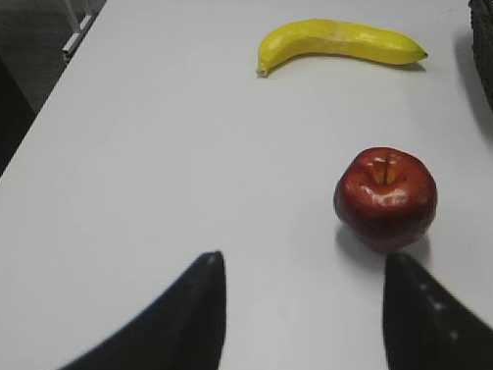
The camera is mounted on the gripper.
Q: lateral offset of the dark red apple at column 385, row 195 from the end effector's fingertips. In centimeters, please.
Right by 5.8 centimeters.
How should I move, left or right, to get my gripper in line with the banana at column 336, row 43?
Right.
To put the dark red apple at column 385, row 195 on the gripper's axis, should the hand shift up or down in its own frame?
Down.
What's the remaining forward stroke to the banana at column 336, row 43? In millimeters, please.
416 millimeters.
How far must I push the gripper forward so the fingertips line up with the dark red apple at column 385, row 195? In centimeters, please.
19.3 centimeters.
